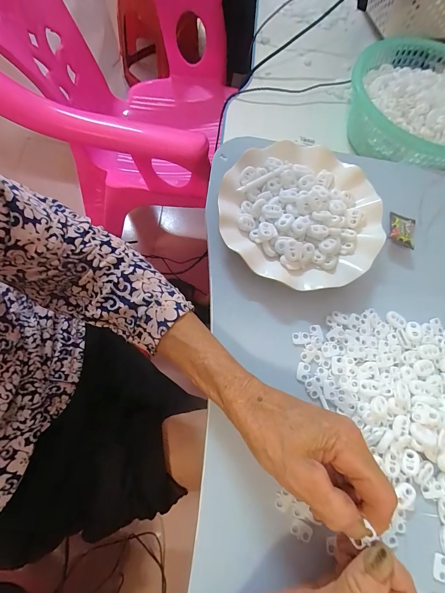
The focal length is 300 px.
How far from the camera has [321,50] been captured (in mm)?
620

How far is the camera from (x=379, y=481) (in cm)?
18.9

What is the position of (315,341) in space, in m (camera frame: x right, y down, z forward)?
(0.094, 0.045, 0.300)

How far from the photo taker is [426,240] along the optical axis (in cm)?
35.9

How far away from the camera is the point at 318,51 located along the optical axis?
616mm

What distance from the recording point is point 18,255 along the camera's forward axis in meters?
0.241

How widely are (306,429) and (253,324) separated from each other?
0.124 metres

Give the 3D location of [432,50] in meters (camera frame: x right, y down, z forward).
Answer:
(0.337, -0.395, 0.474)

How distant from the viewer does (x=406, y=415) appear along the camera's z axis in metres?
0.276

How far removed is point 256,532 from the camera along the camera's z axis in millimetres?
240

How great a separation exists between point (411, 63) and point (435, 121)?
0.446 ft

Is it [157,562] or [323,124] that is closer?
[323,124]

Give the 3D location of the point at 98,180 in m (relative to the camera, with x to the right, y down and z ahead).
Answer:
(-0.329, -0.307, 0.786)

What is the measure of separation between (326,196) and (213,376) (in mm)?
236

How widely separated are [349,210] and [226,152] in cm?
16.5

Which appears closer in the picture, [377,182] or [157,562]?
[377,182]

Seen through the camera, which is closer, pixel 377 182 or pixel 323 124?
pixel 377 182

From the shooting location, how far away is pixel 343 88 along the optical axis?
54.8 cm

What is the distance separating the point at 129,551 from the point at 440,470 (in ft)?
2.698

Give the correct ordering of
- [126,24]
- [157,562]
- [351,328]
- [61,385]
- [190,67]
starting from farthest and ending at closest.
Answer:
[126,24], [190,67], [157,562], [61,385], [351,328]

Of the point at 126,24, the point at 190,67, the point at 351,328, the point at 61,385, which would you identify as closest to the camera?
the point at 351,328

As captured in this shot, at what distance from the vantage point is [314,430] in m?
0.198

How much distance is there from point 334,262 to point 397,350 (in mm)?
109
